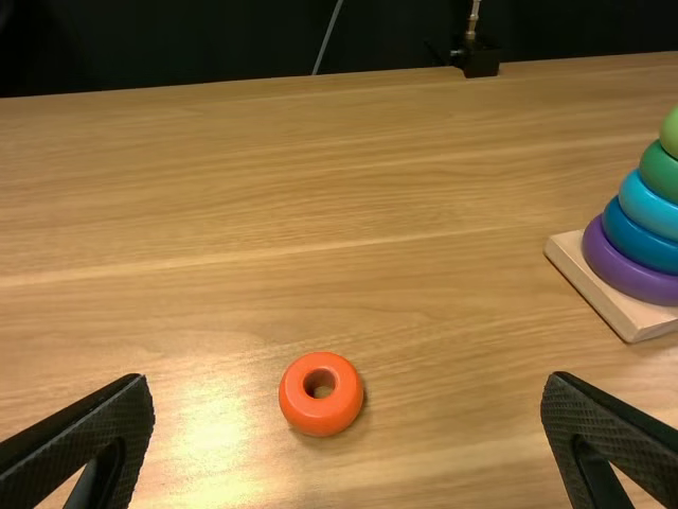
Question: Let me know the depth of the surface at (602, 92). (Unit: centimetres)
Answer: The camera is 51.3cm from the surface at (602, 92).

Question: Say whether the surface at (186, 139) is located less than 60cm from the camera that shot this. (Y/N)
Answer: Y

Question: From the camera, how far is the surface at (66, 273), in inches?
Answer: Looks like 11.8in.

